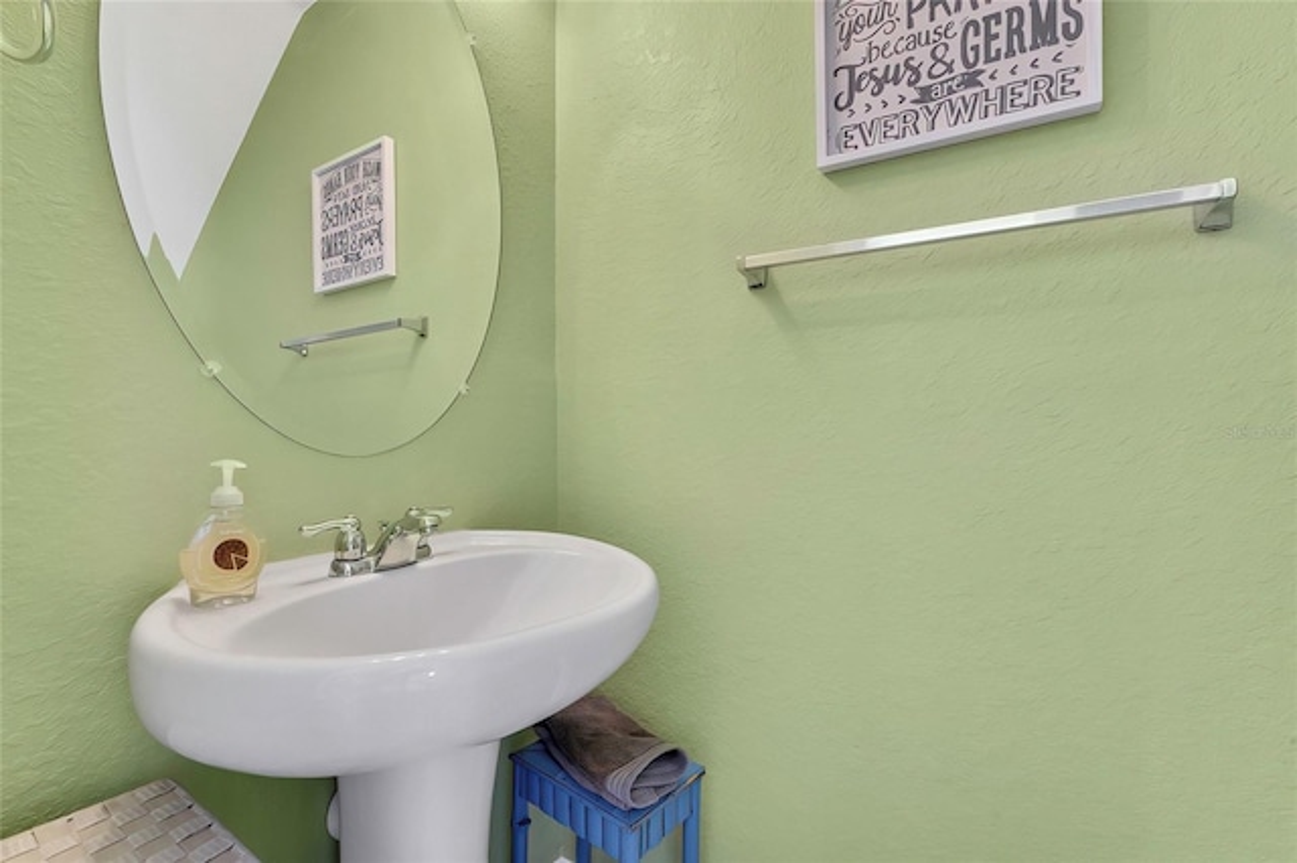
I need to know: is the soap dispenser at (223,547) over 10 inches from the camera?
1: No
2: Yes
2: Yes
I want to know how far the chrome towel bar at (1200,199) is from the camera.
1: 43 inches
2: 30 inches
2: 30 inches
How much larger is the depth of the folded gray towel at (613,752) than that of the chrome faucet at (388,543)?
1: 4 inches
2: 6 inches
2: 6 inches
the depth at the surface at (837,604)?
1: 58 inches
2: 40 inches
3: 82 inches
2: 40 inches
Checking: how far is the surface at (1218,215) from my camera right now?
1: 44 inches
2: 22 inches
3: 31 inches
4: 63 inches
3: 31 inches
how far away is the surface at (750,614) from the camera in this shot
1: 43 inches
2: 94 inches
1: 43 inches
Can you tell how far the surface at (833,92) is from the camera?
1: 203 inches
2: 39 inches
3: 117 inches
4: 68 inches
2: 39 inches
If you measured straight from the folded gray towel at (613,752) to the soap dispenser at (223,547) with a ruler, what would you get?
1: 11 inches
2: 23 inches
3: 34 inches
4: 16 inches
2: 23 inches
